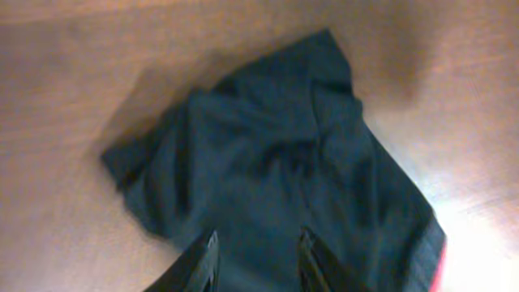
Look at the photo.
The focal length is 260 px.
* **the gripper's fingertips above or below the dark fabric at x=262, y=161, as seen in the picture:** below
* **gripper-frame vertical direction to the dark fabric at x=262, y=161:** down
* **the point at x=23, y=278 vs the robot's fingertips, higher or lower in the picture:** lower
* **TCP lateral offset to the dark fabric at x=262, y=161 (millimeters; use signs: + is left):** -2
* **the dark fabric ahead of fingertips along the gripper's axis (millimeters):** 122
